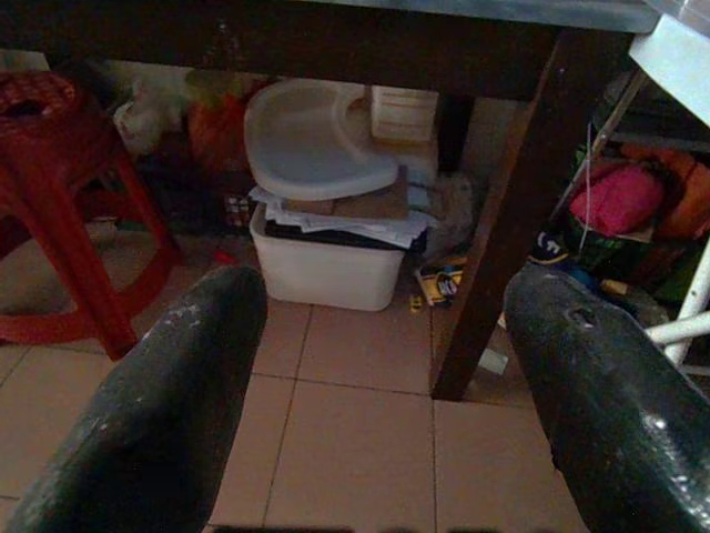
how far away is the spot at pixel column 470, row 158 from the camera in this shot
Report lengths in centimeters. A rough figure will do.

107 cm.

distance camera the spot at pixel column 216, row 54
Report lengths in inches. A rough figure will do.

18 in.

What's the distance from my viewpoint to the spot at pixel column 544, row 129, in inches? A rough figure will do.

18 in.

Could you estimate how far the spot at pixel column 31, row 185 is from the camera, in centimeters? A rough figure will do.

66 cm.

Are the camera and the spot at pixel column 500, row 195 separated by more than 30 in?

Nope.

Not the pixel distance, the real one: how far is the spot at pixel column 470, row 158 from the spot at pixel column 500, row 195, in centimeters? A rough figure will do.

57 cm.

